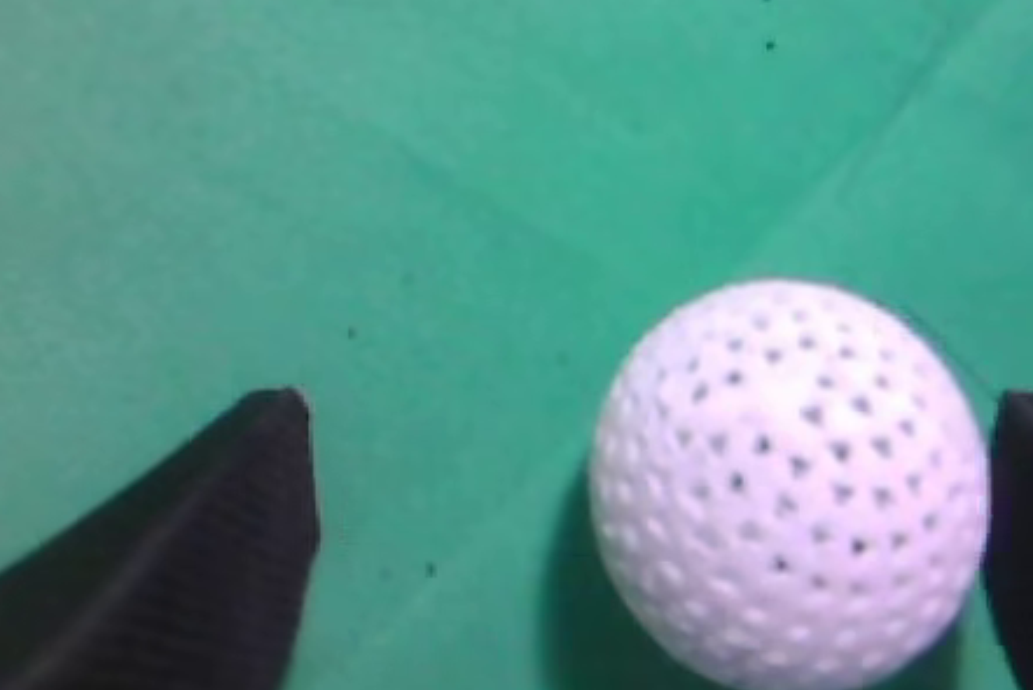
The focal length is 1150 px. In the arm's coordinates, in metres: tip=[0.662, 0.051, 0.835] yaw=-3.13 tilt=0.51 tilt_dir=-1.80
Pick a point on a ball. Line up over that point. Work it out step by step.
Ball: pixel (793, 487)
Where the gripper would land: (659, 480)
Offset right in the image: about 0.009 m
Offset up in the image: about 0.002 m
Image right, in the arm's axes = (cos(yaw), sin(yaw)) = (cos(-3.13), sin(-3.13)) = (-1.000, -0.012)
Image up, in the arm's axes = (-sin(yaw), cos(yaw)) = (0.012, -1.000)
Move = offset right * image right + offset up * image up = 0.009 * (-1.000, -0.012) + 0.002 * (0.012, -1.000) = (-0.009, -0.002) m
Goal = tip + move = (0.662, 0.051) + (-0.009, -0.002) = (0.653, 0.049) m
Length of the move = sqrt((-0.009)^2 + (-0.002)^2) = 0.009 m
Already lined up (within 0.02 m)? 0.009 < 0.02, so yes
